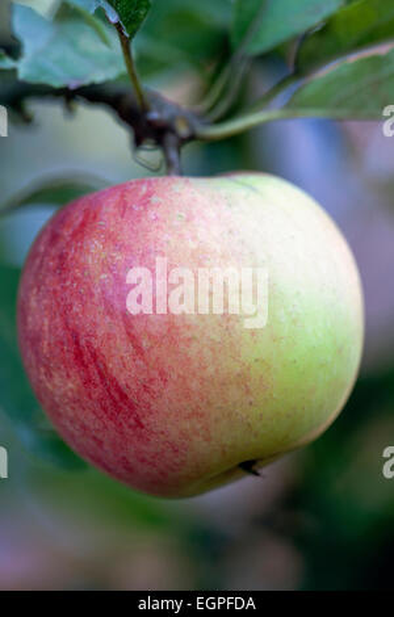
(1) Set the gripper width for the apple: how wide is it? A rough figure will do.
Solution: I'd put it at 3 inches.
